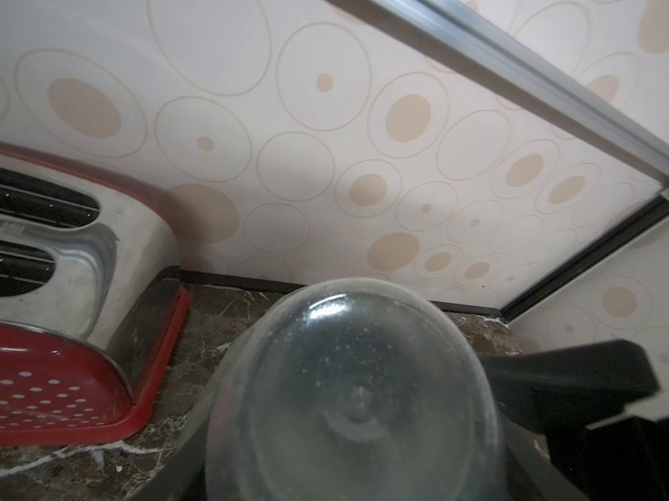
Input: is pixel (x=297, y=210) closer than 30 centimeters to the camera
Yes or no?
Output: no
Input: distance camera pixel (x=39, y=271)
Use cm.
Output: 21.4 centimeters
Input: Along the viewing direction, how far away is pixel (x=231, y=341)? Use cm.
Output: 42.3 centimeters
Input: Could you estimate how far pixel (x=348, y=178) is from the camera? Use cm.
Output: 40.9 centimeters
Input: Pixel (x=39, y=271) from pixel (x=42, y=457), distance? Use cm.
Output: 20.4 centimeters
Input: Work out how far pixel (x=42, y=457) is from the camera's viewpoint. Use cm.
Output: 29.2 centimeters
